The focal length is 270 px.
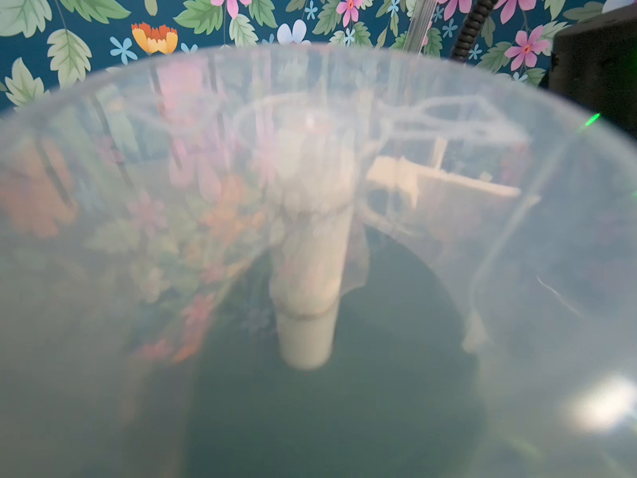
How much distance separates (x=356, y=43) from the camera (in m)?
0.619

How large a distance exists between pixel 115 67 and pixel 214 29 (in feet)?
0.526

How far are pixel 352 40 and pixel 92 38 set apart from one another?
486 mm

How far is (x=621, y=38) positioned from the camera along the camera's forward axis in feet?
0.406

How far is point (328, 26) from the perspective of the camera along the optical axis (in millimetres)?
553

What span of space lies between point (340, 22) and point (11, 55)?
1.758ft

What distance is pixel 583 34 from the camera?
13.1 cm

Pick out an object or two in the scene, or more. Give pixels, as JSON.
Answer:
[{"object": "pale shaft", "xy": [307, 289]}]

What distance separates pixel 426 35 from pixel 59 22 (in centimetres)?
72.2

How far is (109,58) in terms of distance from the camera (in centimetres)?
37.7

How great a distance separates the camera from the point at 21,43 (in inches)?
12.67

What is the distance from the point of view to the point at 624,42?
0.124 m

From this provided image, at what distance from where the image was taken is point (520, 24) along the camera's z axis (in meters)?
0.538

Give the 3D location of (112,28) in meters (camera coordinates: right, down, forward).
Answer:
(-0.285, -0.274, 0.363)

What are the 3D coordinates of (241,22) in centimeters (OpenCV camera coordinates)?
(-13.2, -34.6, 45.3)
